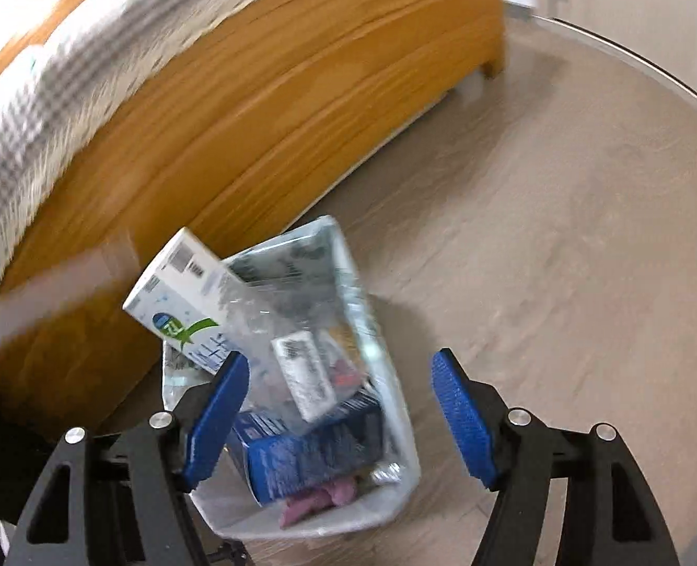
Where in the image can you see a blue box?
(308,453)

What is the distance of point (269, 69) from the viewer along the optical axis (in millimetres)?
300

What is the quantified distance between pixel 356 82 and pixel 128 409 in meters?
0.714

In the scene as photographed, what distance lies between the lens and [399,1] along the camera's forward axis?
12.77 inches

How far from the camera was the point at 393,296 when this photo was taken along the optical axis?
47.1 cm

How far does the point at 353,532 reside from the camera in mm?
343

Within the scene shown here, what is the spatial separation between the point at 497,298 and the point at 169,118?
468 millimetres

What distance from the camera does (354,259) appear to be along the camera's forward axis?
514mm

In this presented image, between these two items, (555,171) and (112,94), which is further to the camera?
(555,171)

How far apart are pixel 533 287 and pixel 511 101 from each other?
1.451ft

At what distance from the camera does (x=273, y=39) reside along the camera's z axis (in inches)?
10.75

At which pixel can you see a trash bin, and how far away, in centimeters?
(374, 328), 24.6 centimeters

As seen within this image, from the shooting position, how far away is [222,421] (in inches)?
3.51

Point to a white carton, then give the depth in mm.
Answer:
(182, 302), 253 mm

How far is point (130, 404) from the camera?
0.498 meters

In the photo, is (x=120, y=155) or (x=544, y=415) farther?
(x=544, y=415)

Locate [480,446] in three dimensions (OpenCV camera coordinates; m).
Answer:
(0.036, 0.044, 0.074)

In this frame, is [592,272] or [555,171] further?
[555,171]

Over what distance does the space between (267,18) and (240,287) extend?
291mm

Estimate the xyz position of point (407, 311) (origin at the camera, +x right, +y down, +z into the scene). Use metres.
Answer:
(0.085, 0.042, 0.456)

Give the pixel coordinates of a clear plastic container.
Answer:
(300, 377)
